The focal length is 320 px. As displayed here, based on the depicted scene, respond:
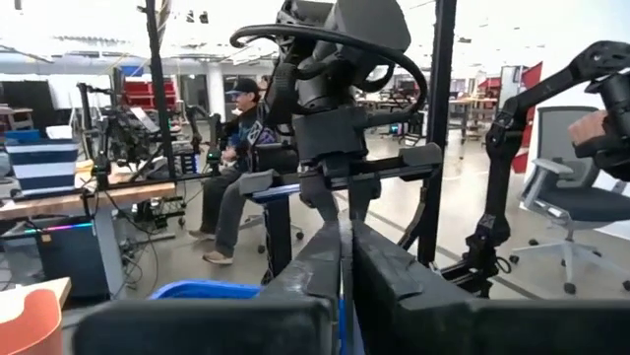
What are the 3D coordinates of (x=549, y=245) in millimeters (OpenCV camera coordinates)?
(1480, 412, 2008)

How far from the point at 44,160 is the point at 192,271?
3.310 feet

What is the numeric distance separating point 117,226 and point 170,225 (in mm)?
881

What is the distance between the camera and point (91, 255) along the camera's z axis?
174.2 cm

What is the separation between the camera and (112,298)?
1791 mm

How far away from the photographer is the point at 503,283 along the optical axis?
6.146ft

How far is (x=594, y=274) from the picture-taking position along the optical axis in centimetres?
191.8

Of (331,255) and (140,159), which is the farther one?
(140,159)

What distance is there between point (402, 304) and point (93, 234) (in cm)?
207.7

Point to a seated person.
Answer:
(241, 148)

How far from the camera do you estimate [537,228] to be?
2501 mm

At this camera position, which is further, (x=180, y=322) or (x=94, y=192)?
(x=94, y=192)

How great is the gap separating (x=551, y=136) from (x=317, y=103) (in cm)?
228.9

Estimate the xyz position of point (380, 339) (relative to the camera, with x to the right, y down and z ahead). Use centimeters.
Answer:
(1.4, 3.5, 7.0)

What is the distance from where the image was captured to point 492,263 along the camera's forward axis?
85.8cm

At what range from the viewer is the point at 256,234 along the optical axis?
254.2cm

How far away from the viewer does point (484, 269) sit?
854 millimetres

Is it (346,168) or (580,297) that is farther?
(580,297)
